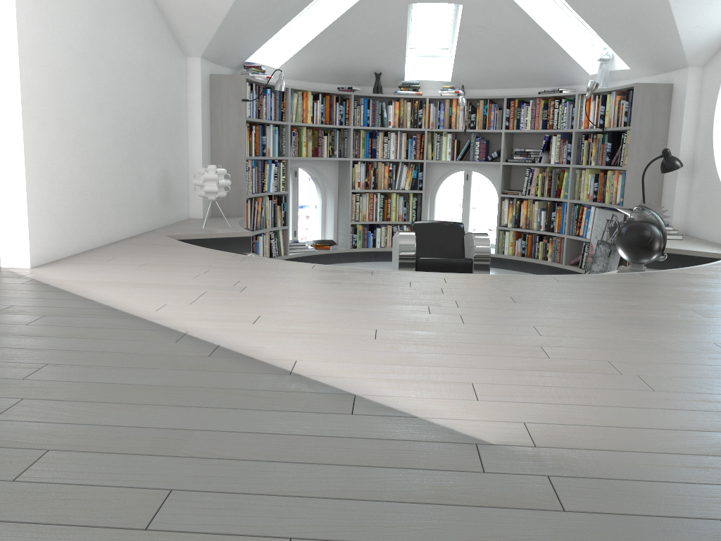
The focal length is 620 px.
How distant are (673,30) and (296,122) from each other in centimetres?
379

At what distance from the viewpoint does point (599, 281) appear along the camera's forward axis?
3.40m

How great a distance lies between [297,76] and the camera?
726cm

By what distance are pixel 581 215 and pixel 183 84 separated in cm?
427

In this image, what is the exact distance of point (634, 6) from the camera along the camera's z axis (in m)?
5.07

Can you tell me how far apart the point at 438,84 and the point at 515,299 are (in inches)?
213

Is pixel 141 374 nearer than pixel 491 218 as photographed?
Yes

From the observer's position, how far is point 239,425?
4.95ft

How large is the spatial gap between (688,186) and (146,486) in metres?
5.63

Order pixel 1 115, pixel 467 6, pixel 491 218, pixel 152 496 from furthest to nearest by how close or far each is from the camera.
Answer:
pixel 491 218 → pixel 467 6 → pixel 1 115 → pixel 152 496

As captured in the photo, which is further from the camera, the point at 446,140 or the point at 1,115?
the point at 446,140

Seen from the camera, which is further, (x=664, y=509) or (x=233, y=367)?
(x=233, y=367)

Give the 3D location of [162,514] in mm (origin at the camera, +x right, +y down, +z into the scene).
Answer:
(-360, 477, 1132)

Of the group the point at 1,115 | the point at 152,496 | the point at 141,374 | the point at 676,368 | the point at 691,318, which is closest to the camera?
the point at 152,496

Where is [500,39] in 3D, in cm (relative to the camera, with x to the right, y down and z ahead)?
(154, -235, 689)

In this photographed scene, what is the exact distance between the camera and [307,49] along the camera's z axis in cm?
683

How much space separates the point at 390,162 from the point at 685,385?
20.0ft

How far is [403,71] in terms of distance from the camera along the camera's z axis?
7610 millimetres

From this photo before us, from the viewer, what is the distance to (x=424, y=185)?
305 inches

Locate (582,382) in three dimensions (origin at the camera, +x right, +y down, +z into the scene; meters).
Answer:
(0.66, 0.39, 1.86)

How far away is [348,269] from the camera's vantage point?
355 centimetres

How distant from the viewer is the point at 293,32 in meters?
6.79

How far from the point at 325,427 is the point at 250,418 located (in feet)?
0.64
